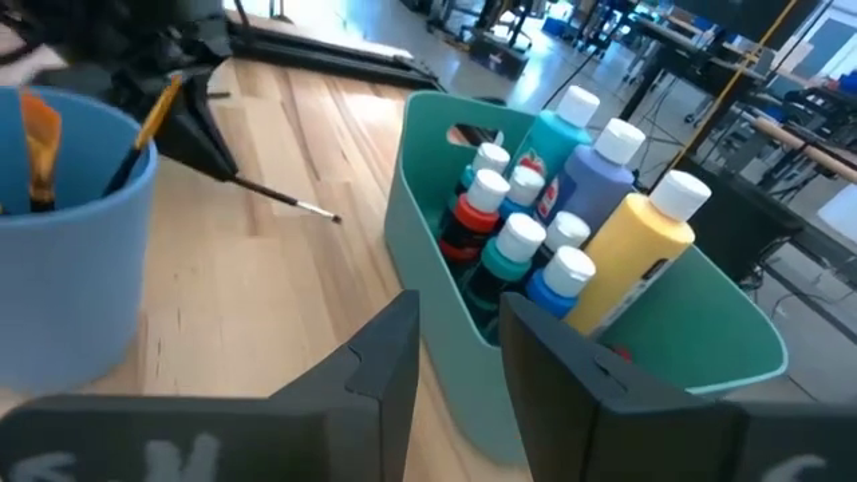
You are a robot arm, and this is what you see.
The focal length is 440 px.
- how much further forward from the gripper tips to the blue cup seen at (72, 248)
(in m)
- 0.043 m
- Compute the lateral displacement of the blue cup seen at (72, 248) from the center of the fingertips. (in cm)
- Left by 13.3 cm
